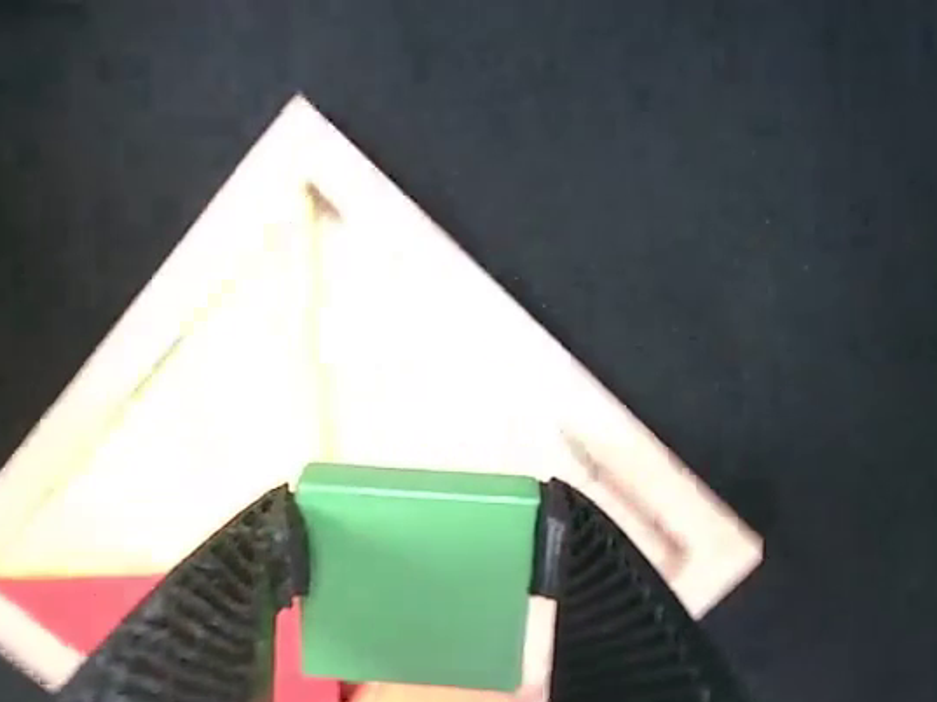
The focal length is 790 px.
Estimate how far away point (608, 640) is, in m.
0.096
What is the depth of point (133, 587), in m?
0.160
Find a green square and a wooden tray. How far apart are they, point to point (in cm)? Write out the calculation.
Green square: at (416, 585), depth ≈ 12.6 cm
Wooden tray: at (658, 507), depth ≈ 15.9 cm
Difference across the image ≈ 4.9 cm
Depth difference = 15.9 - 12.6 = 3.3 cm
Total distance = √(difference across the image² + depth difference²) = √(4.9² + 3.3²) = 5.9 cm
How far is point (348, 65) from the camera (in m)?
0.147
